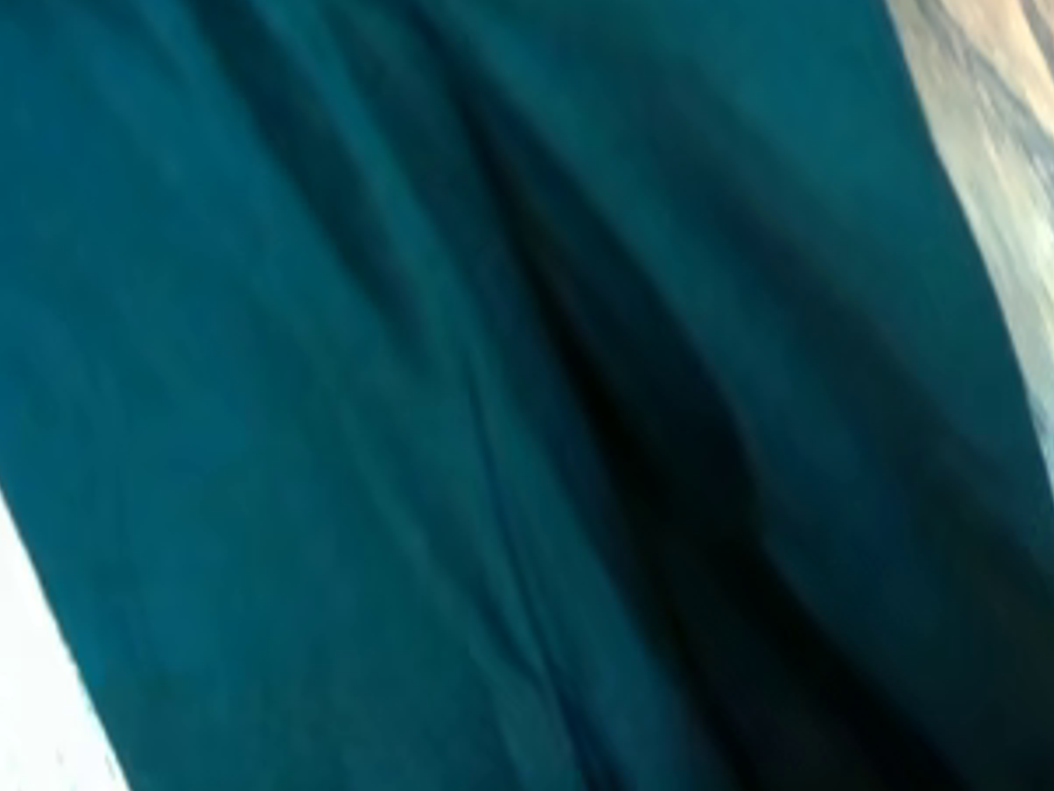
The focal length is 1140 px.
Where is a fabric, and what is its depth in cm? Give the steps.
Location: (407, 190)
Edge pixels: (84, 677), (997, 311)
Span in the image = √((997 − 84)² + (677 − 311)²) = 984 px
Actual span ≈ 13.3 cm
Distance = focal length × actual span / span in the image = 1140 × 13.3 / 984 = 15.4 cm
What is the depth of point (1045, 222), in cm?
14.8
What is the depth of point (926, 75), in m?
0.149
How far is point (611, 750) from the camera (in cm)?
14.7
